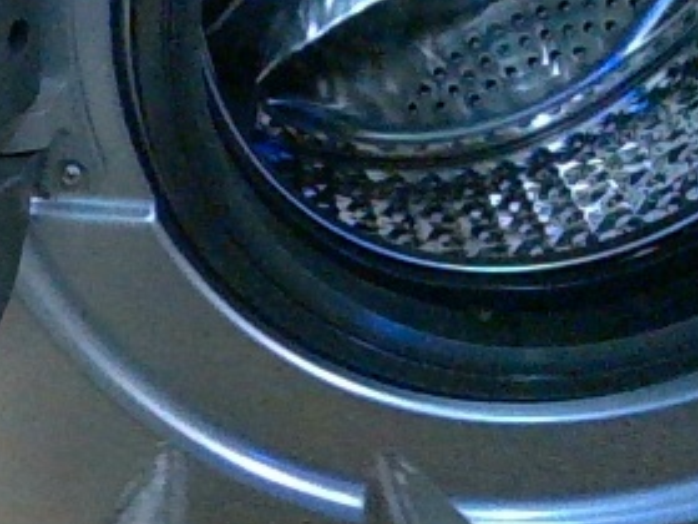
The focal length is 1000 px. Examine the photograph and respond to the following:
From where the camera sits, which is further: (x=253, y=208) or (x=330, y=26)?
(x=330, y=26)

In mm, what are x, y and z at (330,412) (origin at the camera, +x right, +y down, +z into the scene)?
(-10, 76, 503)

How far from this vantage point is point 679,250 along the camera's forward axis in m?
0.549

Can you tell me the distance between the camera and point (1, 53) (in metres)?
0.337

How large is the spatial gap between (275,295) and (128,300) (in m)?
0.070

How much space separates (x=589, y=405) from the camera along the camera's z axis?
1.688 feet

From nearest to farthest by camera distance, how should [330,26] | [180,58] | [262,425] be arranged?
[180,58]
[262,425]
[330,26]

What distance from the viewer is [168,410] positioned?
1.600ft

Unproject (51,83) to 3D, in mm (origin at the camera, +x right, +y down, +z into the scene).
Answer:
(-120, -72, 390)

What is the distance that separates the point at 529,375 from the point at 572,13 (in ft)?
1.443

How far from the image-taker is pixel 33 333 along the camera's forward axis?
454mm

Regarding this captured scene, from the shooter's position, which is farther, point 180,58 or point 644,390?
point 644,390

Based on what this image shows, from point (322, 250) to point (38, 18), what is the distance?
0.666 ft

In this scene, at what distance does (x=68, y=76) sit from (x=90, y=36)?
0.019 metres

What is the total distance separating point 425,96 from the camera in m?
0.876

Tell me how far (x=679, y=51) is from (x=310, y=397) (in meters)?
0.513

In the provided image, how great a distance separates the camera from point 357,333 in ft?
1.632

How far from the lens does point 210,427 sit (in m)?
0.501

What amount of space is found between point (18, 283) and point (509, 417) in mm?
249

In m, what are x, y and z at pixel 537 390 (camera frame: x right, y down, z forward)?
(0.091, 0.064, 0.513)

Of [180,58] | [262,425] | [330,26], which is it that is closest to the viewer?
[180,58]

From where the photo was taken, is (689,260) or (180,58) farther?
(689,260)

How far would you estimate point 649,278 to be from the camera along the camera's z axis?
1.792 ft
